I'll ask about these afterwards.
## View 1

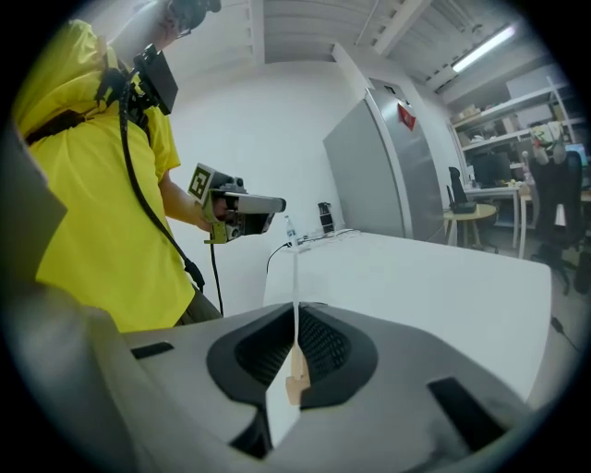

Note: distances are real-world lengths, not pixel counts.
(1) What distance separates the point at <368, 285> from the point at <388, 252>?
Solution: approx 0.215 meters
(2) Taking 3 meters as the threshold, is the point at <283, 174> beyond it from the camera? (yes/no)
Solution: no
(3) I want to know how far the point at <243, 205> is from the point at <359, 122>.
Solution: Somewhere around 0.805 meters.
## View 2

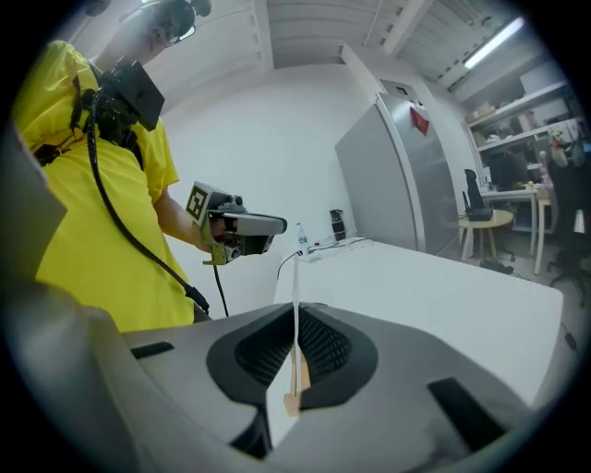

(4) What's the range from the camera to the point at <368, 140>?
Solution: Its depth is about 0.629 meters.
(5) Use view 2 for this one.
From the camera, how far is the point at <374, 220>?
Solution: The depth is 0.814 meters.
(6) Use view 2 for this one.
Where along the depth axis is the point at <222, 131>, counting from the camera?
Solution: The camera is 1.021 meters from the point at <222, 131>.
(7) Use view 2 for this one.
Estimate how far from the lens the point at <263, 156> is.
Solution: It's 1.049 meters away.
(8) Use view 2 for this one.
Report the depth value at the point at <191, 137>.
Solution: Maybe 1.022 meters.
